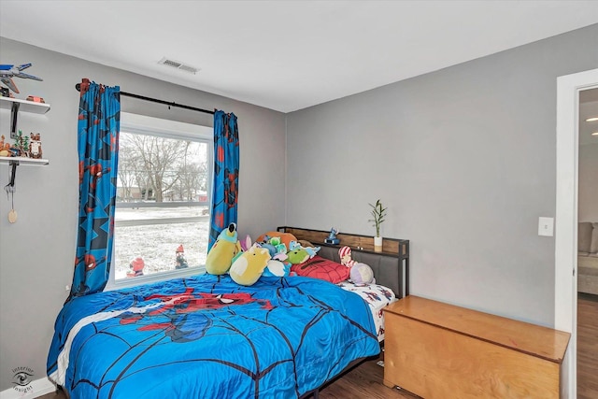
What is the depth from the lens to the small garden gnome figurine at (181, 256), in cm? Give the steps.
Edges: (180, 244), (184, 268)
Real size parallel to the image plane ≈ 25.2 cm
Size in the image = √((184 − 180)² + (268 − 244)²) = 24 px
Focal length ≈ 310 px
Depth = focal length × real size ÷ size in the image = 310 × 25.2 ÷ 24 = 325.5 cm
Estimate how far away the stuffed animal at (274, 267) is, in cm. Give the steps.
Edges: (264, 268), (290, 268)
Real size parallel to the image plane ≈ 23.2 cm
Size in the image = 290 − 264 = 26 px
Depth = focal length × real size ÷ size in the image = 310 × 23.2 ÷ 26 = 276.6 cm
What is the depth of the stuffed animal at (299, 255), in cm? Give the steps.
Edges: (286, 259), (309, 255)
Real size parallel to the image plane ≈ 22.9 cm
Size in the image = √((309 − 286)² + (259 − 255)²) = 23 px
Depth = focal length × real size ÷ size in the image = 310 × 22.9 ÷ 23 = 308.7 cm
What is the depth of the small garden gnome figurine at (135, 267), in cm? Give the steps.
Edges: (137, 257), (137, 276)
Real size parallel to the image plane ≈ 18.1 cm
Size in the image = 276 − 257 = 19 px
Depth = focal length × real size ÷ size in the image = 310 × 18.1 ÷ 19 = 295.3 cm
